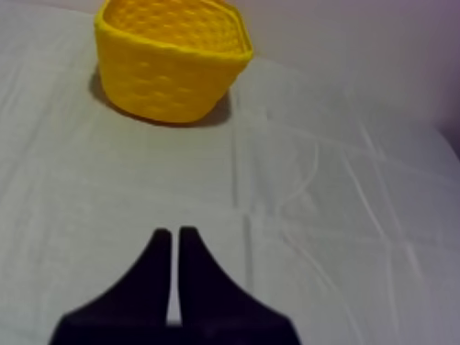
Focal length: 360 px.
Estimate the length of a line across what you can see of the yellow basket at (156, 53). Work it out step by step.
Physical size ~ 15.9 cm
Edge pixels: (99, 61), (249, 61)
Size in pixels = 249 - 99 = 150 px
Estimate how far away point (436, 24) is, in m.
0.53
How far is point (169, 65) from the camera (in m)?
0.34
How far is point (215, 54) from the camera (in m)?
0.34
